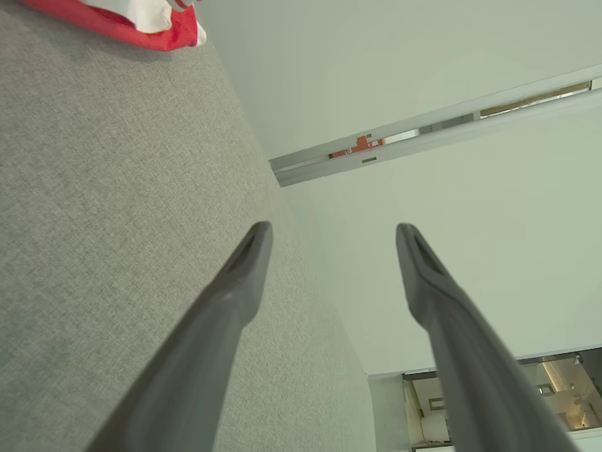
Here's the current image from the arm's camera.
nearest to cam (the spot at pixel (238,412)|the spot at pixel (337,386)): The spot at pixel (238,412)
range to the spot at pixel (380,348): 119 centimeters
distance from the spot at pixel (15,264) to the spot at pixel (337,386): 45 centimeters
camera range to the spot at pixel (458,164): 71 centimeters
the spot at pixel (68,387) camera range: 15 centimeters
estimated depth of the spot at pixel (15,264): 14 centimeters
